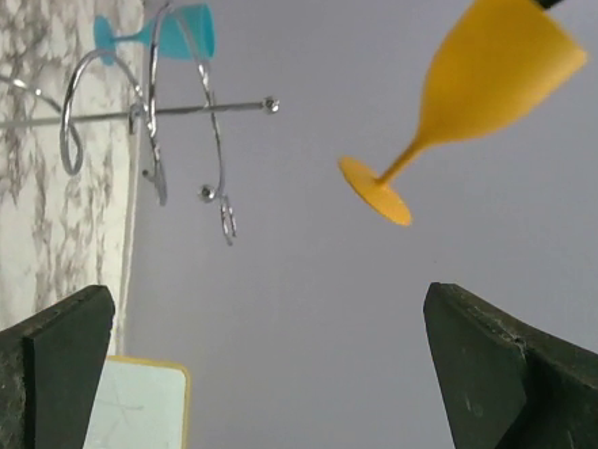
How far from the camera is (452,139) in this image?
1.235 feet

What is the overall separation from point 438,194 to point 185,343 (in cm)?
47.1

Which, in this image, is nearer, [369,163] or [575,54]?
[575,54]

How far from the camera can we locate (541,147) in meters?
0.872

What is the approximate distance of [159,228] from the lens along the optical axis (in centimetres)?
90.6

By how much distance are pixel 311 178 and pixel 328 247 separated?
0.125m

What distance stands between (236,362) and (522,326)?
2.472 ft

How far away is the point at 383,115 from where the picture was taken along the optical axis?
3.041 ft

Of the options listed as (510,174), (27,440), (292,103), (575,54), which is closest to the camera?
(27,440)

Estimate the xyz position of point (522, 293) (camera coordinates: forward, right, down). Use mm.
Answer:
(805, 337, 104)

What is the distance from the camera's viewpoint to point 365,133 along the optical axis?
920mm

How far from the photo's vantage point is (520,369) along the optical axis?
0.298ft

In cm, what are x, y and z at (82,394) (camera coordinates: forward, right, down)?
(12.4, -5.1, 4.0)

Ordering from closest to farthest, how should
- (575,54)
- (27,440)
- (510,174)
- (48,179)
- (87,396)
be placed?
(27,440) < (87,396) < (575,54) < (48,179) < (510,174)

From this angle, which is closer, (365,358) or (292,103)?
(365,358)

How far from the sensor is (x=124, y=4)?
0.910 m

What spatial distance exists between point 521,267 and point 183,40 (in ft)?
2.005

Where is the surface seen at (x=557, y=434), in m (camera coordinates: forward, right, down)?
(0.079, 0.039, 0.031)

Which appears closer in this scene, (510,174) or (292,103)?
(510,174)

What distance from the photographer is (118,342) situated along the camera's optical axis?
827mm

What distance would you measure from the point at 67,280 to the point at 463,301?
644 mm

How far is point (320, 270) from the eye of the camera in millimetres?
853

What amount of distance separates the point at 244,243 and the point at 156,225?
0.158m
